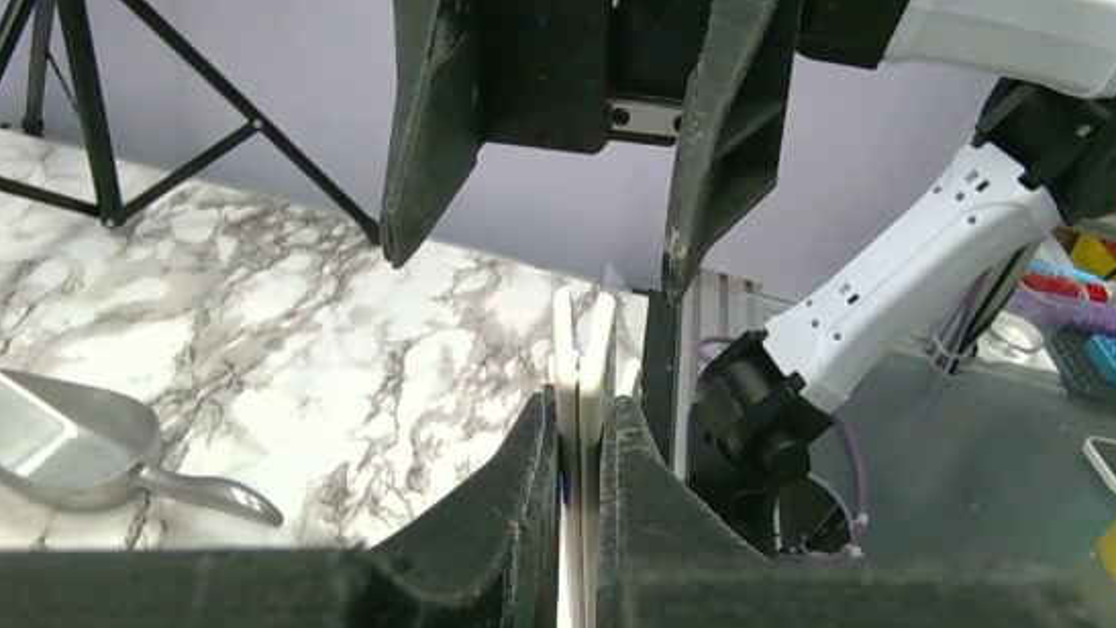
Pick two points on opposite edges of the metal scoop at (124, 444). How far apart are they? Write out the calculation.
True size ≈ 7.1 cm
Edges: (111, 507), (134, 401)
Apparent size = √((134 − 111)² + (507 − 401)²) = 108 px
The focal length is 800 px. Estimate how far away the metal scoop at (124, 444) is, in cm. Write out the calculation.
Depth = focal length × true size ÷ apparent size = 800 × 7.1 ÷ 108 = 52.6 cm
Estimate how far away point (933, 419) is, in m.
0.779
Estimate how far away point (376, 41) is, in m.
0.738
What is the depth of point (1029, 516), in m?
0.704
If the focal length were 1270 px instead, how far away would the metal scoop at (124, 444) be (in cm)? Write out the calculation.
Depth = focal length × true size ÷ apparent size = 1270 × 7.1 ÷ 108 = 83.5 cm
